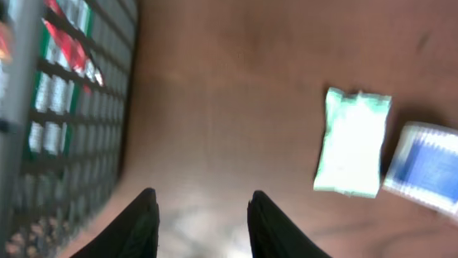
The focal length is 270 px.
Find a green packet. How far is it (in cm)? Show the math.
Pixel: (347, 175)
Edge pixels: (345, 193), (359, 93)
Size in the image = sqrt((359 - 345)**2 + (193 - 93)**2) = 101 px
True size ~ 14.5 cm
Distance = focal length * true size / size in the image = 270 * 14.5 / 101 = 38.8 cm
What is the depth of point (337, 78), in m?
0.396
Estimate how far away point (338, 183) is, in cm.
38.0
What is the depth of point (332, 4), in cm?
40.7
